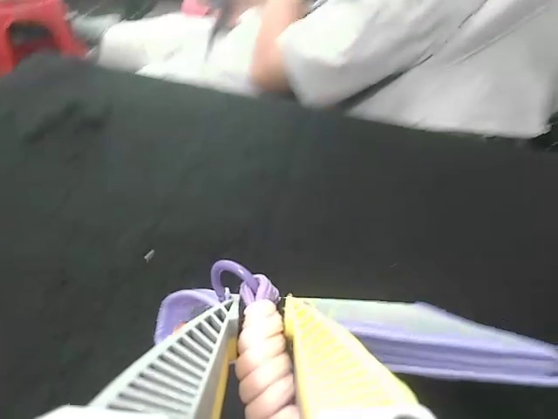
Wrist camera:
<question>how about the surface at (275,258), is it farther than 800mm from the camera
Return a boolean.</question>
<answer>False</answer>
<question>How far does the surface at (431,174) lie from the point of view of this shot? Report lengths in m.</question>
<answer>0.426m.</answer>
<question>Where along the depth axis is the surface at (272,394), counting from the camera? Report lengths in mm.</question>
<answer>107mm.</answer>
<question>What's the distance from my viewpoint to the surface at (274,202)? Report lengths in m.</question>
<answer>0.398m.</answer>
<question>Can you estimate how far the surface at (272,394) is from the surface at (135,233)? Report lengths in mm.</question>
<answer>294mm.</answer>
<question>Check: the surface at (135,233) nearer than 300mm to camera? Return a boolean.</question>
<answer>False</answer>
